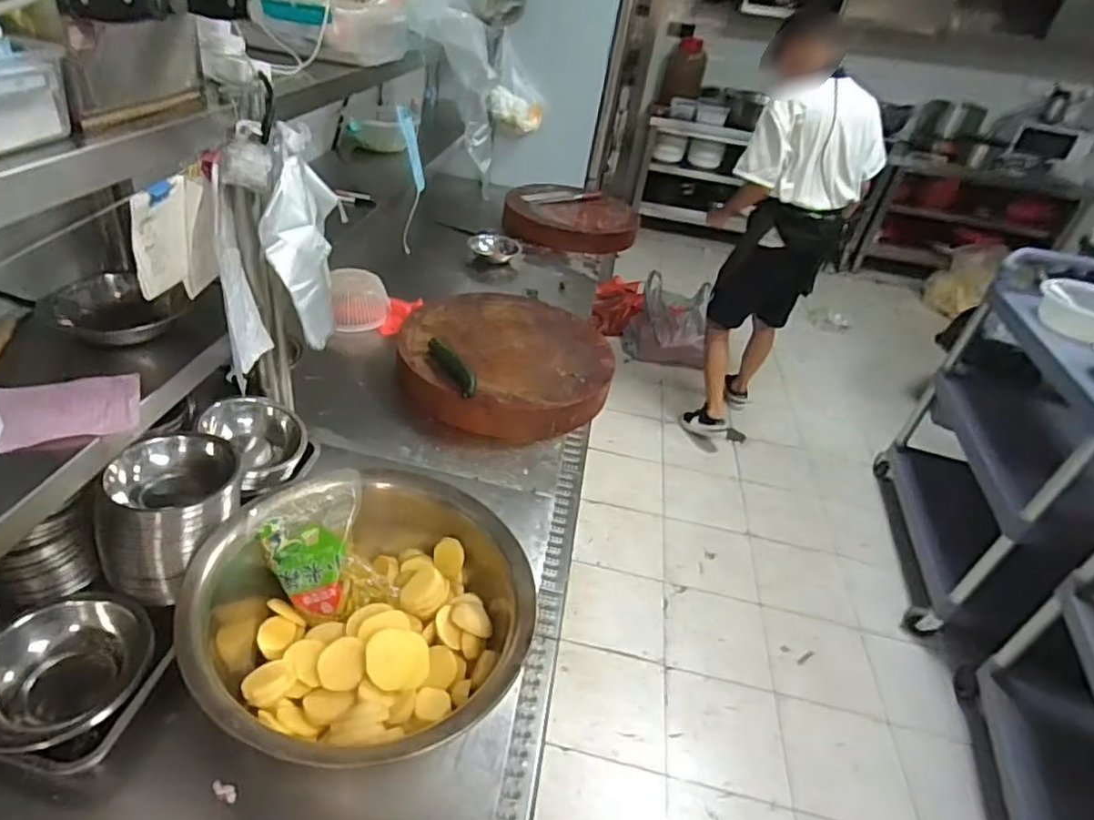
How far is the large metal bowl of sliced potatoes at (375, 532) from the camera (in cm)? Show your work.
Edge pixels: (174, 617), (536, 617)
Physical span ~ 44.8 cm
Span in the image = 536 - 174 = 362 px
Focal length ~ 630 px
Depth = focal length * physical span / span in the image = 630 * 44.8 / 362 = 78.0 cm
